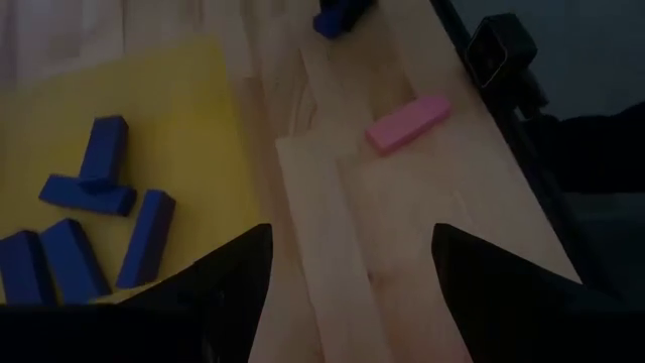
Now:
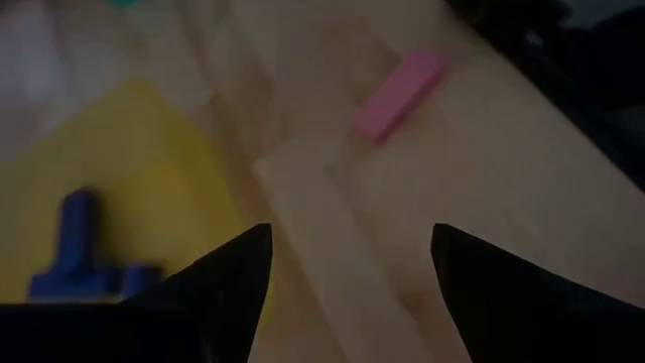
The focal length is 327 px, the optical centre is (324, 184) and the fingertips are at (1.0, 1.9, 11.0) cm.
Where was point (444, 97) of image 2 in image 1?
[442, 136]
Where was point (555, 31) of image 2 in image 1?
[535, 113]
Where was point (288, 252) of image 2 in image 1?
[288, 221]
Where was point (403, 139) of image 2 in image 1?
[403, 157]
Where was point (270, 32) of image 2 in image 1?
[317, 40]
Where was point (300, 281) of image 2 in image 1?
[293, 247]
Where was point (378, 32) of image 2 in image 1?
[404, 70]
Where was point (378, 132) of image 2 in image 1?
[385, 146]
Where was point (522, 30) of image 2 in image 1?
[512, 105]
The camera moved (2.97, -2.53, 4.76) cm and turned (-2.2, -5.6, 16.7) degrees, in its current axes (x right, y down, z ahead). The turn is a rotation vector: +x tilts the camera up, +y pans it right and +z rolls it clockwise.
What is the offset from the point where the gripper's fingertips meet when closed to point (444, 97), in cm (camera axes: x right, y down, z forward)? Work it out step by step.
In image 1: (442, 136)
Lens distortion: small
Corrected for the turn = (442, 136) rotated by (2.2, 5.6, -16.7) degrees = (458, 83)
Shift in x = 458 - 444 = 14 px
Pixels from centre = 458 - 324 = 134 px
Depth = (focal length · move right - pixels from centre · move ahead) / shift = (327 · 2.97 - 134 · 4.76) / 14 = (971.19 - 637.84) / 14 = 333.35 / 14 = 23.8 cm
Right of the camera = (x - centre x) · depth / focal length = (444 - 324) · 23.8 / 327 = 8.7 cm
Down from the camera = (y - centre y) · depth / focal length = (97 - 184) · 23.8 / 327 = -6.3 cm
Offset = (right, down, depth) - fingertips = (8.7, -6.3, 23.8) - (1.0, 1.9, 11.0) = (7.7, -8.2, 12.8) cm
Is that point where the fingertips would close? no
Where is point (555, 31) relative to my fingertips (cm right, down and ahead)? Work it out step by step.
In image 1: (535, 113)
Lens distortion: small
Corrected for the turn = (535, 113) rotated by (2.2, 5.6, -16.7) degrees = (552, 27)
Shift in y = 27 - 31 = -4 px, too small to triangulate
Estimated depth ≈ 22.5 cm
Right of the camera ≈ 16.1 cm
Down from the camera ≈ -10.7 cm
Offset = (right, down, depth) - fingertips = (16.1, -10.7, 22.5) - (1.0, 1.9, 11.0) = (15.1, -12.6, 11.5) cm
Is that point where the fingertips would close? no
